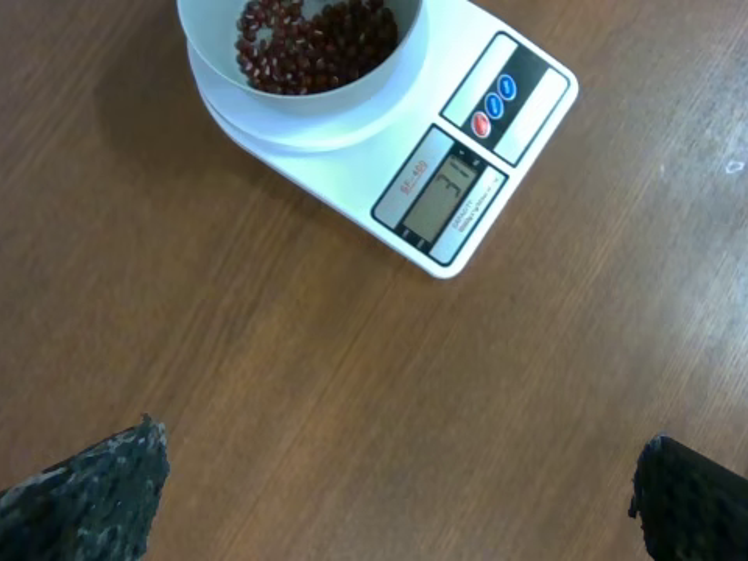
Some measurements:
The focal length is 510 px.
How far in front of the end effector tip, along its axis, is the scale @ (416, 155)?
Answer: Roughly 22.8 cm
